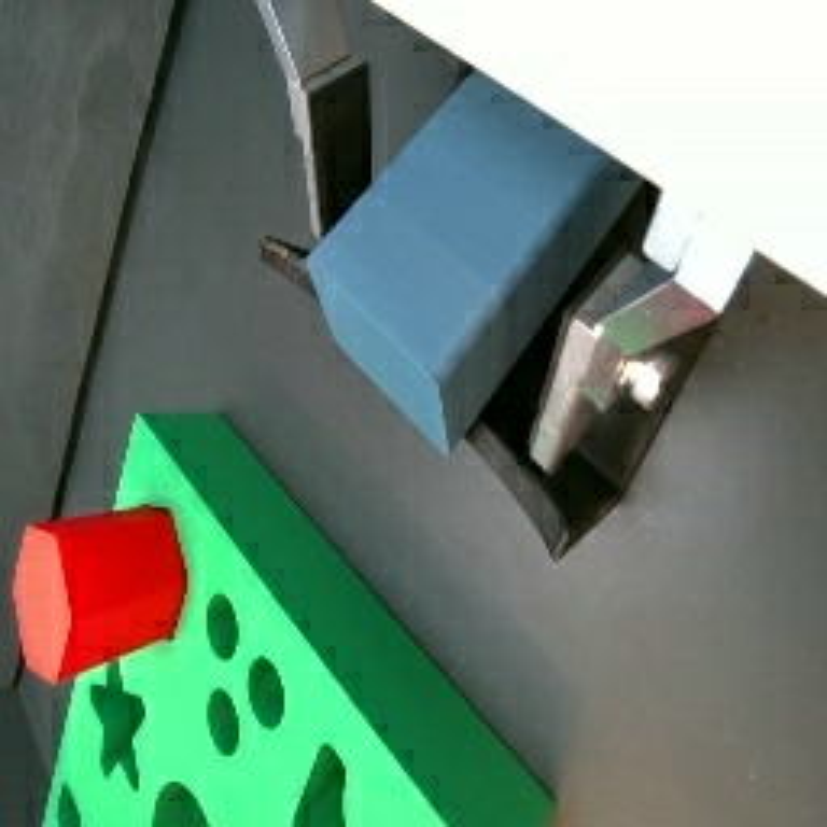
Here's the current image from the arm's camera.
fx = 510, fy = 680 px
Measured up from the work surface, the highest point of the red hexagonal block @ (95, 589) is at 4.0 in.
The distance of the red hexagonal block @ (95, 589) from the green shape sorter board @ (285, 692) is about 3.3 in.
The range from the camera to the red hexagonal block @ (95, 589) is 8.0 in.
